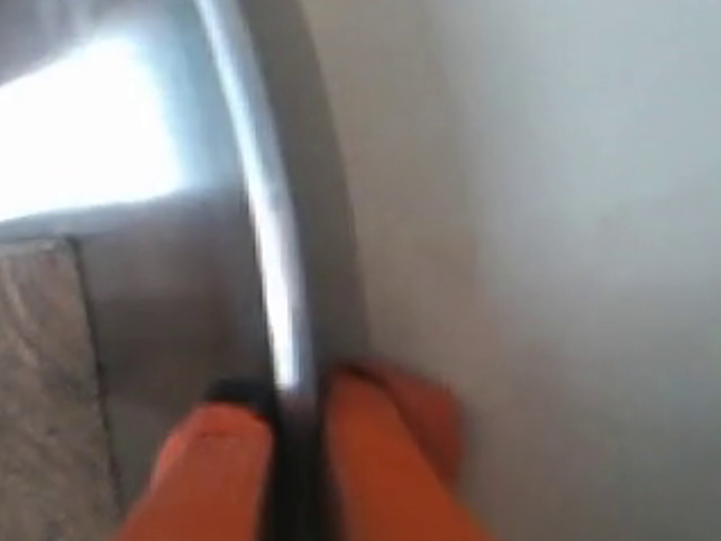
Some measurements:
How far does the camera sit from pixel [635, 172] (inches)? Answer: roughly 4.0 inches
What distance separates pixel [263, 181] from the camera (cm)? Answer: roughly 10.9 centimetres
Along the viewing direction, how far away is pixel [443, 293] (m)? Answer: roughly 0.114 metres
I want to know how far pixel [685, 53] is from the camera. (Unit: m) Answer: roughly 0.098 metres
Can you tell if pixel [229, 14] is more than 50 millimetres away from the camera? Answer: yes
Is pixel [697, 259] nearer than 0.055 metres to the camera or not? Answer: no
